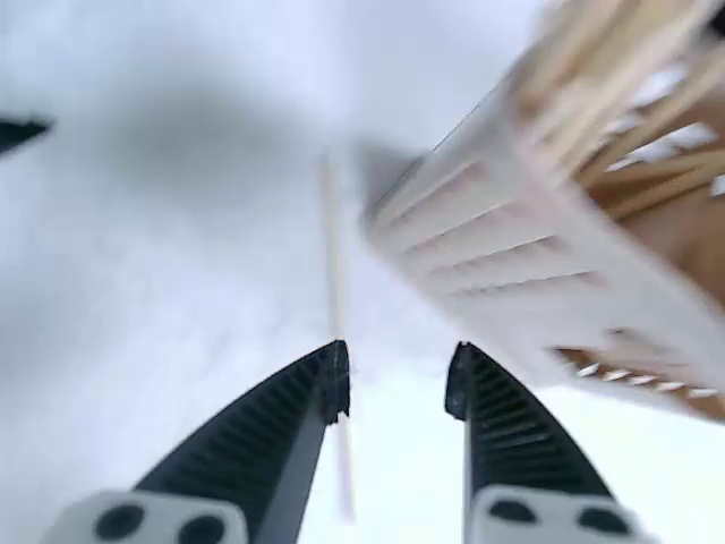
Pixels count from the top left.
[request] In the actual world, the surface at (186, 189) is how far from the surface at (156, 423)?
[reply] About 0.121 m apart.
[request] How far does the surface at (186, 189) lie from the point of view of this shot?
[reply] 0.275 m.
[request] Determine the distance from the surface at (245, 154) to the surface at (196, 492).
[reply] About 0.234 m.
